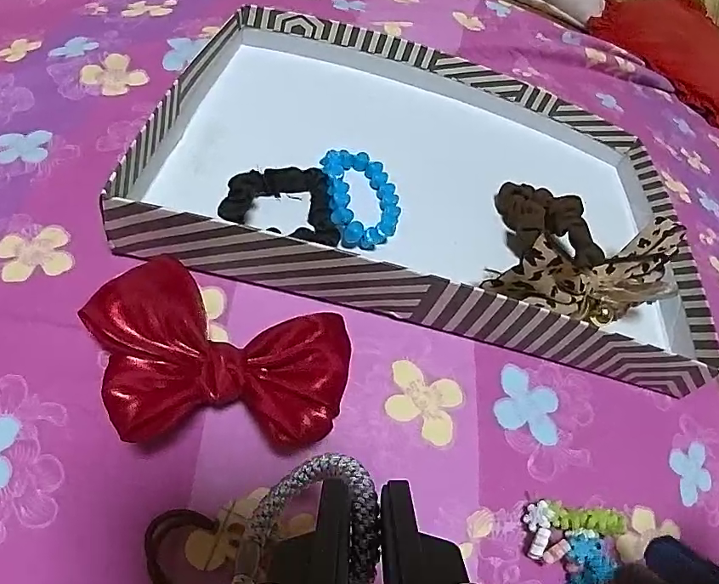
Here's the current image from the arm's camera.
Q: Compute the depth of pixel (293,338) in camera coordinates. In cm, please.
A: Around 21.0 cm.
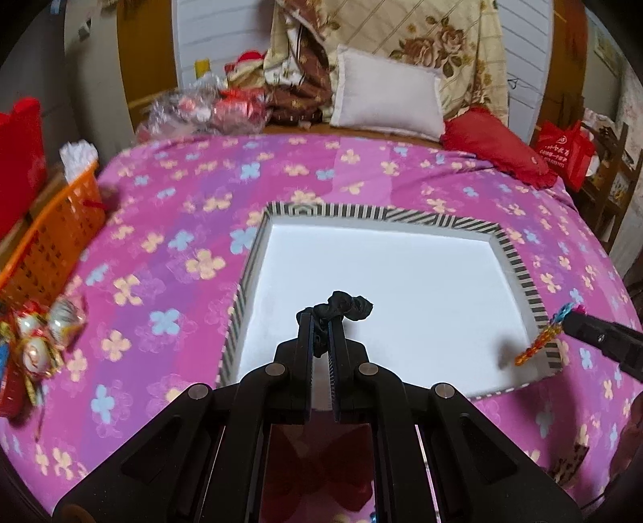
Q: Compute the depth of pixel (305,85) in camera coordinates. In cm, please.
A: Around 65.5 cm.
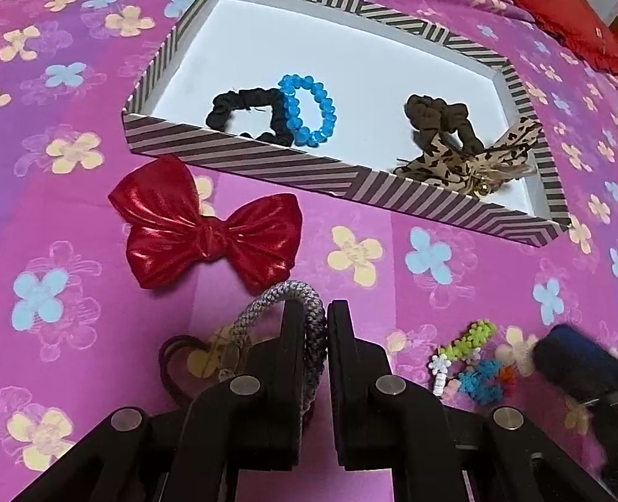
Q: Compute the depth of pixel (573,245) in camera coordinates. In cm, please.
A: Around 29.4 cm.
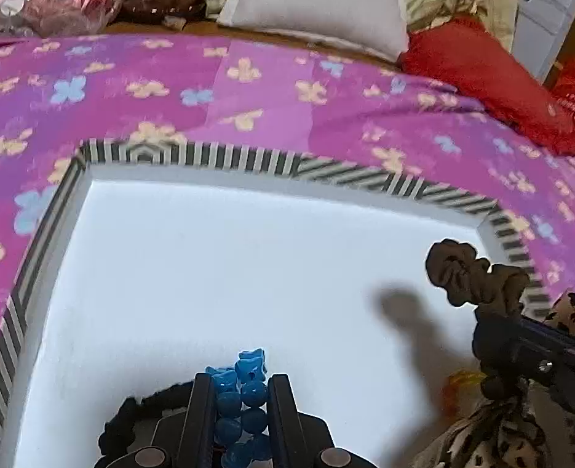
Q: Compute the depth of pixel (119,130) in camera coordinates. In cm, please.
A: Around 30.1 cm.
